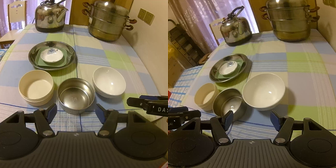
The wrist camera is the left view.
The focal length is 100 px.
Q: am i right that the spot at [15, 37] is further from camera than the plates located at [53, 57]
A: yes
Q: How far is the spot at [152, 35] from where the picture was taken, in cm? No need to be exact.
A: 44 centimeters
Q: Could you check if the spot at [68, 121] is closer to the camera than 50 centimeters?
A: yes
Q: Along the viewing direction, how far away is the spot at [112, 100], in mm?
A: 344 millimeters
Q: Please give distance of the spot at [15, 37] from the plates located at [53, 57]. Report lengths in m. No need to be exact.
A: 1.19 meters
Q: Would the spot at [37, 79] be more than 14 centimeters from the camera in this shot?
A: yes
